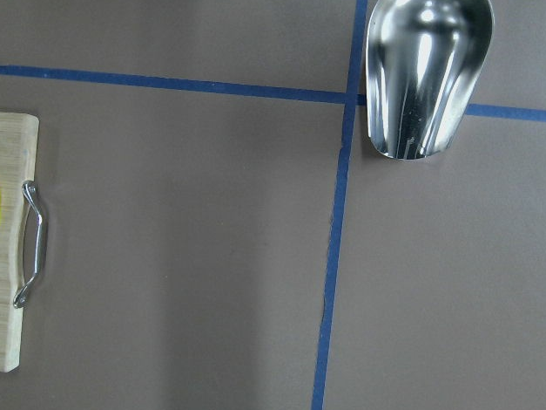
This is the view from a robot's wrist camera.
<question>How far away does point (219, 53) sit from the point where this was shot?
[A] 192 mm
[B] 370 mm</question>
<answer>[B] 370 mm</answer>
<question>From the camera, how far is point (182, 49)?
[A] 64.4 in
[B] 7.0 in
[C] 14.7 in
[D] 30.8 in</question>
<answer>[C] 14.7 in</answer>
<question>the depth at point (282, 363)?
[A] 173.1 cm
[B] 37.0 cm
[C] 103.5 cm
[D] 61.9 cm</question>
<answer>[B] 37.0 cm</answer>
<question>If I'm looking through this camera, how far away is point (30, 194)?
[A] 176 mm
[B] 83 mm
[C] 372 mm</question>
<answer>[C] 372 mm</answer>
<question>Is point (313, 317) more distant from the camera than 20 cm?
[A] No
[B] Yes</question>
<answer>[B] Yes</answer>
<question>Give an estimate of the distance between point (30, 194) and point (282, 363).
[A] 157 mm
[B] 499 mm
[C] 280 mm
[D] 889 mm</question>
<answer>[C] 280 mm</answer>
